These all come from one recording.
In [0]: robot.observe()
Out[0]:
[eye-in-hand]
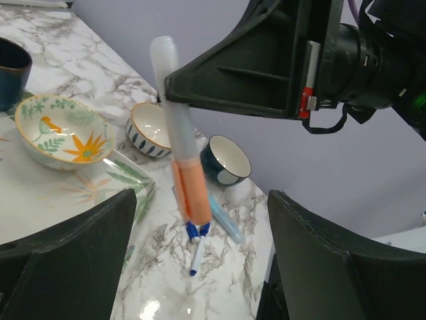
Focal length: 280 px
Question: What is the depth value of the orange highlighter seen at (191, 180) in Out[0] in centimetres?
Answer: approx. 17.0 centimetres

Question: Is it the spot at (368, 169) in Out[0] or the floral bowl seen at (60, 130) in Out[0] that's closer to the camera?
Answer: the floral bowl seen at (60, 130) in Out[0]

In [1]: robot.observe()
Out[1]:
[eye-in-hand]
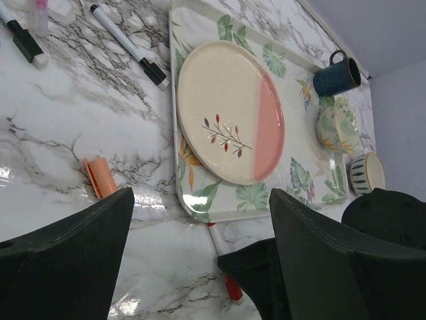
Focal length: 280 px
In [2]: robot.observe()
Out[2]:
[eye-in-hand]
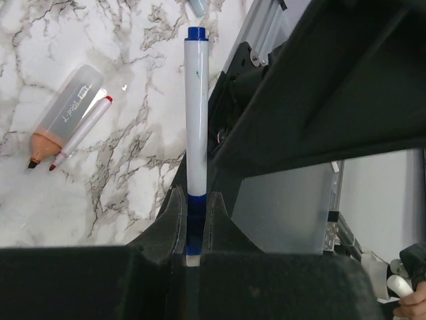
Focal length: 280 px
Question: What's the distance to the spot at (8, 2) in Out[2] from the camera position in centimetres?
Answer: approx. 21.2 centimetres

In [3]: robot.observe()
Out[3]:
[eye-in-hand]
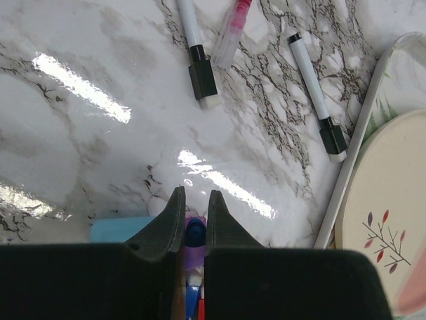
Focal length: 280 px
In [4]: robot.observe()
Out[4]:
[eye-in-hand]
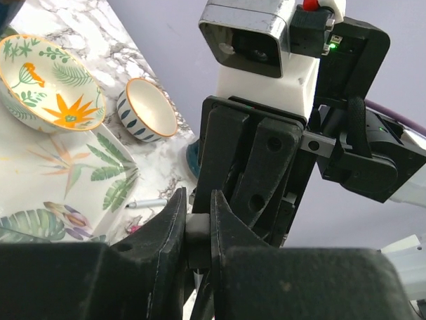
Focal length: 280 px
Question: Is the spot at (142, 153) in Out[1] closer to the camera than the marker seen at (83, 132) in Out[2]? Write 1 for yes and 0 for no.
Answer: 0

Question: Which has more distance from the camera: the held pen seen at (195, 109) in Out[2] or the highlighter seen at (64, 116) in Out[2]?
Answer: the highlighter

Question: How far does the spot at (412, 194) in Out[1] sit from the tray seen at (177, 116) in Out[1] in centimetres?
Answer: approx. 75.0 centimetres

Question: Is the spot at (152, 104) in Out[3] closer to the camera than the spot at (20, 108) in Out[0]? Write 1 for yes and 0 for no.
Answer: 1

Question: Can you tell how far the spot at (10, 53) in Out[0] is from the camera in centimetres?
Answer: approx. 35.8 centimetres

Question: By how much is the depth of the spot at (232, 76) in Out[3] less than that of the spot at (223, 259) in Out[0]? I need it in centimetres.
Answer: 27.2 centimetres

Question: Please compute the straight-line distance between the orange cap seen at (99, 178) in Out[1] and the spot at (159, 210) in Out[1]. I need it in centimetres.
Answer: approx. 8.1 centimetres

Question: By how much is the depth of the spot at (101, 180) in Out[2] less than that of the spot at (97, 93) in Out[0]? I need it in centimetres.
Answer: 27.5 centimetres

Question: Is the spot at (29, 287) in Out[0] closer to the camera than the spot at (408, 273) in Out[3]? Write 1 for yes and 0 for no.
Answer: 1

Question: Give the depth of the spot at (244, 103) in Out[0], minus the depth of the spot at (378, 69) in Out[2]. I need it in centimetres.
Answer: 9.0 centimetres

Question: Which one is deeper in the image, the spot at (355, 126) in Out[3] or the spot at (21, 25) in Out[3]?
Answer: the spot at (355, 126) in Out[3]

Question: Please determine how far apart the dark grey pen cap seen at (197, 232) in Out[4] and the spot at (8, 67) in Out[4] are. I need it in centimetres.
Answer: approx. 30.6 centimetres

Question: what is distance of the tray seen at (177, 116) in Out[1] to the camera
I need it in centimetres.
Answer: approx. 32.8 centimetres

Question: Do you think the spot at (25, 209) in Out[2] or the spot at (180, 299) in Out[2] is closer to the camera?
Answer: the spot at (180, 299) in Out[2]

